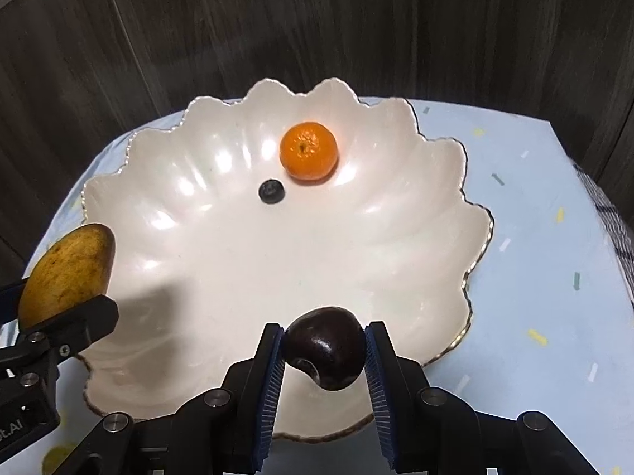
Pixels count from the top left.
The Euclidean distance from the dark cherry at [325, 342] to the small mandarin at [310, 154] measures 18.0 cm.
The dark cherry at [325, 342] is approximately 2.8 cm in width.
The breadth of the small mandarin at [310, 154] is about 4.6 cm.
